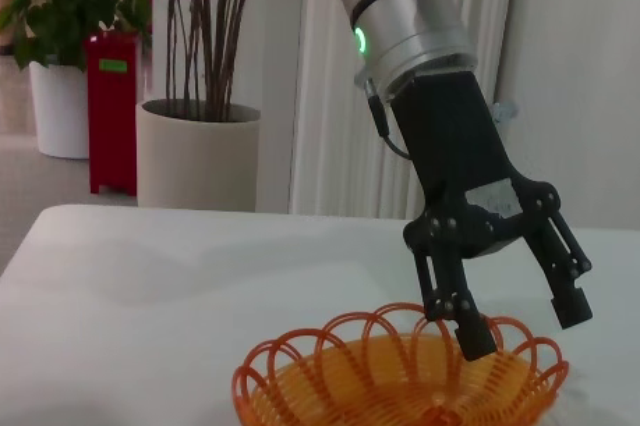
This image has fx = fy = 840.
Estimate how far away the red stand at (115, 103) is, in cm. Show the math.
Actual size: about 57.7 cm
Edge pixels: (113, 32), (118, 188)
Size in pixels = sqrt((118 - 113)^2 + (188 - 32)^2) = 156 px
Distance = focal length * actual size / size in pixels = 840 * 57.7 / 156 = 310.7 cm
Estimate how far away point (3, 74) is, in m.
4.78
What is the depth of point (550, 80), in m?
1.61
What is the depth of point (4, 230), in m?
2.66
